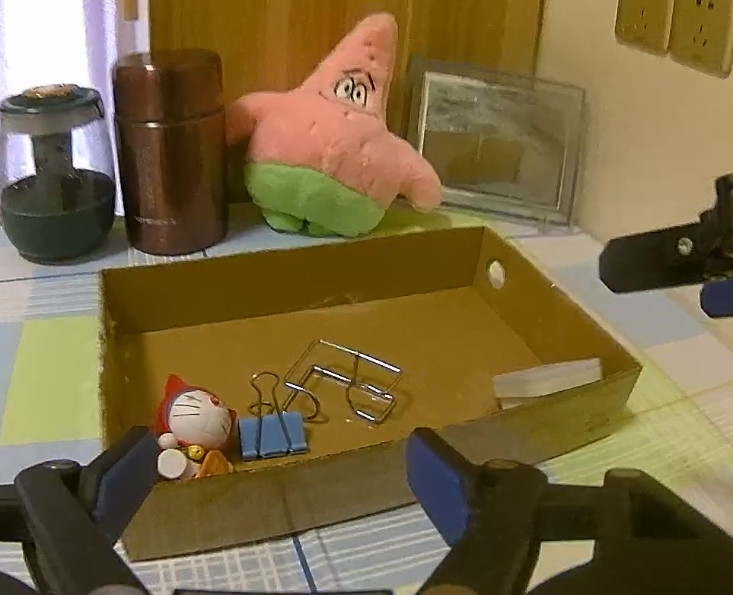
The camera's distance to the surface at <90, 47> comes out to 117 cm.
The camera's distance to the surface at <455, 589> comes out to 6 cm.
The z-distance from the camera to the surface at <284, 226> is 59 cm.
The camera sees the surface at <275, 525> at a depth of 28 cm.
